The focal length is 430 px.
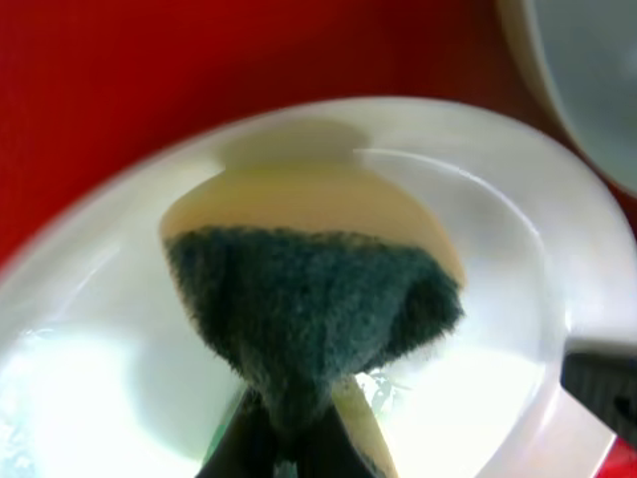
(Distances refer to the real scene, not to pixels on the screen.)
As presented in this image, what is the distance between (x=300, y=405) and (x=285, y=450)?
10 mm

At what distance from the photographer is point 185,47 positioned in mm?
87

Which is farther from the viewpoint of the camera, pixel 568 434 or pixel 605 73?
pixel 568 434

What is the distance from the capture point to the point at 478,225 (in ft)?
0.394

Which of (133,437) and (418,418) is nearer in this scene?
(133,437)

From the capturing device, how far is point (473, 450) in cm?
16.2

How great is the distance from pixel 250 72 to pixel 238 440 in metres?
0.072

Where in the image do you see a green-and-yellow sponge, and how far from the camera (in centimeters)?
(309, 312), 6.6 centimeters

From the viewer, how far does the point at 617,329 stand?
0.469 feet

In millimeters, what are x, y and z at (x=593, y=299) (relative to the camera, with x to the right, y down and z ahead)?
(88, 19, 143)

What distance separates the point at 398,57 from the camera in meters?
0.102

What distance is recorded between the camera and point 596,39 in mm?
115

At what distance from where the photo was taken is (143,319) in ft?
0.321

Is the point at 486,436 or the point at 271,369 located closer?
the point at 271,369

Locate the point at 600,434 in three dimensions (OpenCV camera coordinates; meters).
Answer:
(0.098, 0.069, 0.156)

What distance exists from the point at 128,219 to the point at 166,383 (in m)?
0.045

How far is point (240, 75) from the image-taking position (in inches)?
3.62

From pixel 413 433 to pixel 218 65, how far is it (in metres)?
0.130
